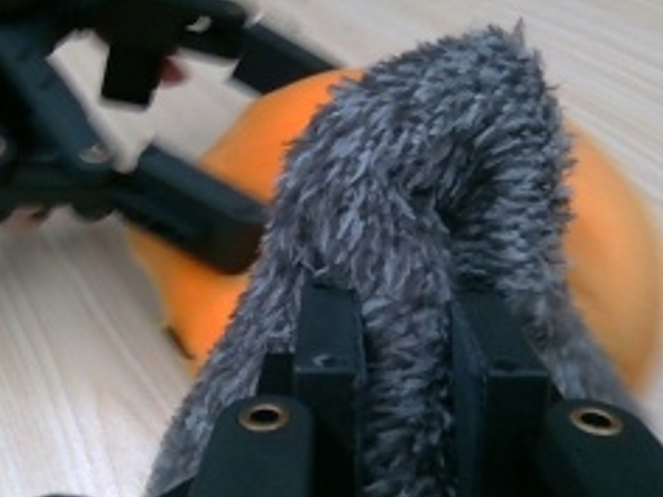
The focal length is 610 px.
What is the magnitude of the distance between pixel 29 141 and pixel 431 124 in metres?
0.100

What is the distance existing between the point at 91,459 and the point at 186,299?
0.078 m

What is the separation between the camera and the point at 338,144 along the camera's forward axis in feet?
0.318

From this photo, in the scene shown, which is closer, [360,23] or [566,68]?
[566,68]

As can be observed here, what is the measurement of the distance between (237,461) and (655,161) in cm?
25.8

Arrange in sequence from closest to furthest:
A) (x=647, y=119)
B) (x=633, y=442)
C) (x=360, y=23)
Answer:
(x=633, y=442), (x=647, y=119), (x=360, y=23)

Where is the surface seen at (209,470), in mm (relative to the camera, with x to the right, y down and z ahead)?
(-12, 22, 59)

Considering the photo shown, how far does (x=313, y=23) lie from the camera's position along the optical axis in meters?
0.378

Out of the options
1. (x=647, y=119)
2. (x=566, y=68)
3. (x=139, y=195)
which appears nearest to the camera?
(x=139, y=195)

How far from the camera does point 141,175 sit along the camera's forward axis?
0.147 meters

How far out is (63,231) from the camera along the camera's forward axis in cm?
27.5

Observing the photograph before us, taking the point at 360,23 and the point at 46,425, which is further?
the point at 360,23

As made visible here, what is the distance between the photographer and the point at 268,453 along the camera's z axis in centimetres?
6.2

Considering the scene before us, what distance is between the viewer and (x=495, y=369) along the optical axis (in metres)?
0.071

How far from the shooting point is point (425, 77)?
99mm

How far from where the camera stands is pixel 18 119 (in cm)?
14.8

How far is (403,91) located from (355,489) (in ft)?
0.198

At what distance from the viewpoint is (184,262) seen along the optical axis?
0.161m

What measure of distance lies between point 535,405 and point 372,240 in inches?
1.36

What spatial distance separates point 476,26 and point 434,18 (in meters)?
0.027

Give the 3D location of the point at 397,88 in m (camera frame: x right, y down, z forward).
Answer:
(0.011, -0.026, 0.099)

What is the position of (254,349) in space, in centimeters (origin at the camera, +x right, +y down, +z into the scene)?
(-1.2, 1.6, 9.4)

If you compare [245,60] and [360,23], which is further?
[360,23]
